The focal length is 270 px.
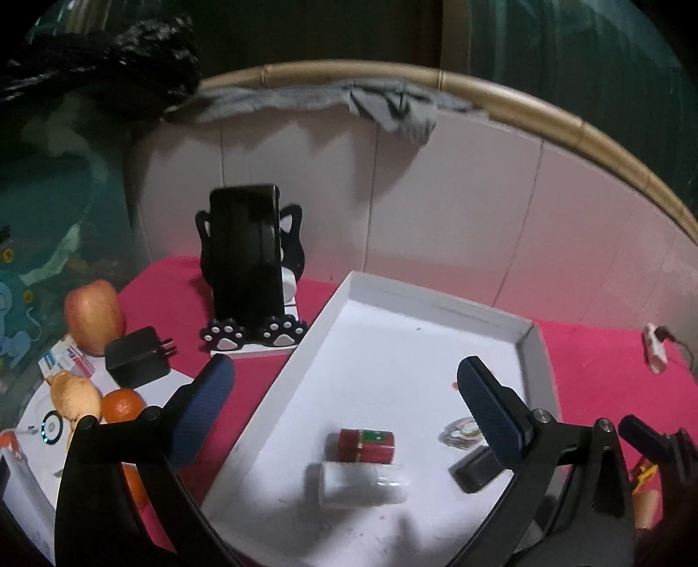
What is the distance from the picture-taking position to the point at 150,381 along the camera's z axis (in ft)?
0.682

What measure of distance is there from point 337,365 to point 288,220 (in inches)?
6.33

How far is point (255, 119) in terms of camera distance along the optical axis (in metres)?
0.264

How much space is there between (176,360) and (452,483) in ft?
0.953

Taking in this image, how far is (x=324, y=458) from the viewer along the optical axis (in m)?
0.182

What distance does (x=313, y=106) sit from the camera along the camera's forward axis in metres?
0.244

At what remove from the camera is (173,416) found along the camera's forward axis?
62 millimetres

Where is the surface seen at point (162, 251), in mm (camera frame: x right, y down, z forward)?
(-324, -62, 392)

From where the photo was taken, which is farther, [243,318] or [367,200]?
[367,200]

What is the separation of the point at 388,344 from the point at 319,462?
5.92 inches

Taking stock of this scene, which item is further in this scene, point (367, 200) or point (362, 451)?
point (367, 200)

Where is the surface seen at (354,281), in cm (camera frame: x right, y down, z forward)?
(1.1, -0.5, 33.2)

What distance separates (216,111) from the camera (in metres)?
0.253

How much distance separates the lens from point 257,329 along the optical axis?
0.812 ft

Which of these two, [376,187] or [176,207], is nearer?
[376,187]

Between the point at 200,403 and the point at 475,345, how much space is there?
305mm

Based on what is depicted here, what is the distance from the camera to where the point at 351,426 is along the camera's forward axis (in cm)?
20.8

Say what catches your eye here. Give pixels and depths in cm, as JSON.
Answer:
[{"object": "shallow white cardboard tray", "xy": [436, 314], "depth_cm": 31.7}]
